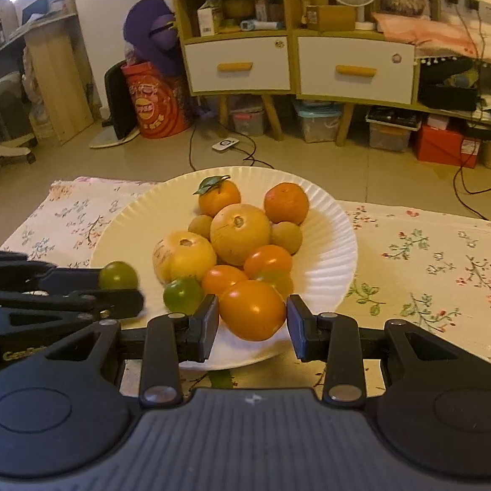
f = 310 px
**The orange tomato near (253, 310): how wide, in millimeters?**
About 30mm.

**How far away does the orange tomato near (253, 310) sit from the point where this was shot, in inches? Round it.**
6in.

